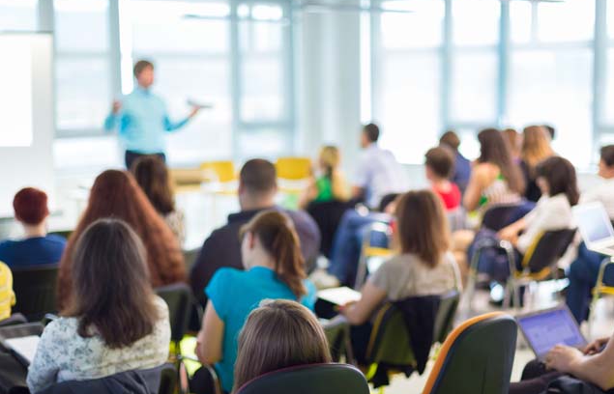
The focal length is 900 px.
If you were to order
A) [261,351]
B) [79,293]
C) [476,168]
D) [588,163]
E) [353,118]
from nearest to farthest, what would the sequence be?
[261,351] → [79,293] → [476,168] → [588,163] → [353,118]

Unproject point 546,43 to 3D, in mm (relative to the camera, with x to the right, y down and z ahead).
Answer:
(2786, -1780, 10466)

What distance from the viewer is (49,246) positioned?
436 cm

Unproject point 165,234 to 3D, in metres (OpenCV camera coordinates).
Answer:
(-0.69, 0.18, 4.39)

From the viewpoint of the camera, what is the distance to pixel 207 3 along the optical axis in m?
11.3

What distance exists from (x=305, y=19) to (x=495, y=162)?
231 inches

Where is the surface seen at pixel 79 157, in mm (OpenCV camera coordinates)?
(-2594, -447, 10275)

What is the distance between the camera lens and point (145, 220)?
14.4 feet

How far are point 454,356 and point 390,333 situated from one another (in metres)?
1.38

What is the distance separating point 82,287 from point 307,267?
95.1 inches

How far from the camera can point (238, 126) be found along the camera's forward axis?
11701mm

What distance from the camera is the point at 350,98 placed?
12.3m

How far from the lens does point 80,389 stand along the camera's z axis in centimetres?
282

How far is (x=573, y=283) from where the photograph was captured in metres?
5.94

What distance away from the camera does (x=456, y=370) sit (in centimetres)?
259

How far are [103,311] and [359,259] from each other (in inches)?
184

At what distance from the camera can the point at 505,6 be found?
10.6m

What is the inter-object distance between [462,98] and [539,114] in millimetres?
1110

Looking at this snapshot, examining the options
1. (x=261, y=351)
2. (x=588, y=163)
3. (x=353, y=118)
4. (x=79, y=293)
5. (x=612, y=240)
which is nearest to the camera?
(x=261, y=351)

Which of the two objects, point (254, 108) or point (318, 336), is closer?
point (318, 336)

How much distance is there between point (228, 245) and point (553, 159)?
8.12ft

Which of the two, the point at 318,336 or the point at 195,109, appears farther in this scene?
the point at 195,109

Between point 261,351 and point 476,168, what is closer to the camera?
point 261,351
